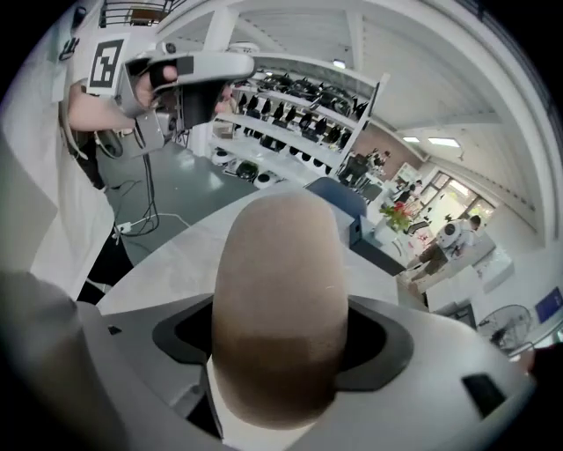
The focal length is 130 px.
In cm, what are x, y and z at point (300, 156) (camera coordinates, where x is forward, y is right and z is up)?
(183.0, 33.1, 107.6)

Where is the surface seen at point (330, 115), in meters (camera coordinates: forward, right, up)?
(0.908, 0.453, 0.978)

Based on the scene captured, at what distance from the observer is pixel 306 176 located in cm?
164.3

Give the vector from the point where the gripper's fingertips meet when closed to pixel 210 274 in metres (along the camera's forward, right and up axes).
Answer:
(0.133, -0.127, -0.039)

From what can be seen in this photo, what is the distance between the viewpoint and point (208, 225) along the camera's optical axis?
30.7 cm

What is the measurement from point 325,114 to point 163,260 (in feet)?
4.705

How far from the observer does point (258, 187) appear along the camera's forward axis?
1.741 meters

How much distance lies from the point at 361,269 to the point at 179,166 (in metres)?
2.335

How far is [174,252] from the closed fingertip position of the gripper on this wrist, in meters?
0.250

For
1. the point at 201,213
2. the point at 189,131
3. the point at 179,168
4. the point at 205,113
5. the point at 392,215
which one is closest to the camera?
the point at 205,113

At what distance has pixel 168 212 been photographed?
3.596 ft

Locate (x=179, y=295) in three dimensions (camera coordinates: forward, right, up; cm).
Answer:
(19.4, -18.1, -12.3)

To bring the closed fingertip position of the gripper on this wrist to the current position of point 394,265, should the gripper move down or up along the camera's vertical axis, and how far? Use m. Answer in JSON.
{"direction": "down", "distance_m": 0.080}

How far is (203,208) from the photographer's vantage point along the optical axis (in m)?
1.272

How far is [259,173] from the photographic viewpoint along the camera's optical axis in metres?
1.923

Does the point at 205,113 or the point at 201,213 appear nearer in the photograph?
the point at 205,113

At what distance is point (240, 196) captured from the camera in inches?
60.01

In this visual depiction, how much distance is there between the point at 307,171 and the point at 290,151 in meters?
0.395

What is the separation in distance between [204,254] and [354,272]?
41.7 centimetres

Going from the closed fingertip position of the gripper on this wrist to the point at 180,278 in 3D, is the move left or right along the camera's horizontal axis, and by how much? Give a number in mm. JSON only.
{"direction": "left", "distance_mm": 180}

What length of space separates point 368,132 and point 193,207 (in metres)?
5.846

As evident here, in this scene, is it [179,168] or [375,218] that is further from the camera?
[375,218]

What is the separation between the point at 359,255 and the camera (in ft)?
1.379

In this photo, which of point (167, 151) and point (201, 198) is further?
point (167, 151)

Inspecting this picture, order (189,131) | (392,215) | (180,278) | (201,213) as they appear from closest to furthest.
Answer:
(180,278) < (392,215) < (201,213) < (189,131)

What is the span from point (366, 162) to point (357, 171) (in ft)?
0.864

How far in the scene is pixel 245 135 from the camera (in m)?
2.049
